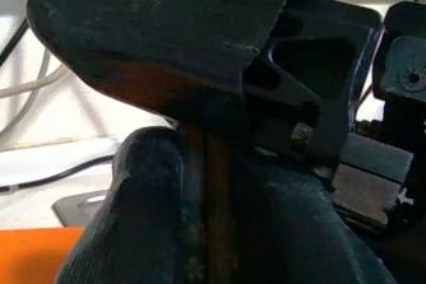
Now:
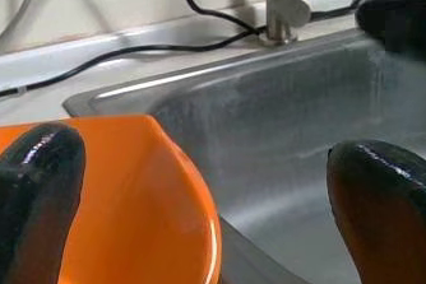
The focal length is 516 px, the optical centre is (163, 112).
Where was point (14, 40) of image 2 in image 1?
[12, 138]
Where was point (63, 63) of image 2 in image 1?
[56, 164]
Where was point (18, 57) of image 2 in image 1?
[14, 155]
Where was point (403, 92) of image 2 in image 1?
hidden
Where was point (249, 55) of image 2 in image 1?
hidden
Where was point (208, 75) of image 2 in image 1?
hidden
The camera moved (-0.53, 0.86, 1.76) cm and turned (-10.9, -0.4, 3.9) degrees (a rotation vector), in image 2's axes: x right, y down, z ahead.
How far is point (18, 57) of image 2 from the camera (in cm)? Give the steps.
Same point in image 1: (14, 155)
Lens distortion: small
Corrected for the turn = (14, 155) rotated by (10.9, 0.4, -3.9) degrees = (18, 67)
Shift in y = 67 - 57 = 10 px
Pixels from centre = 67 - 112 = -45 px
Depth = (focal length * move down - pixels from centre * move ahead) / shift = (516 * 0.86 - (-45) * 1.76) / 10 = (443.76 - (-79.2)) / 10 = 522.96 / 10 = 52.3 cm
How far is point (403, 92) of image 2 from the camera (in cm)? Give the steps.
Same point in image 1: hidden, so can't triangulate
Estimated depth ≈ 62.6 cm
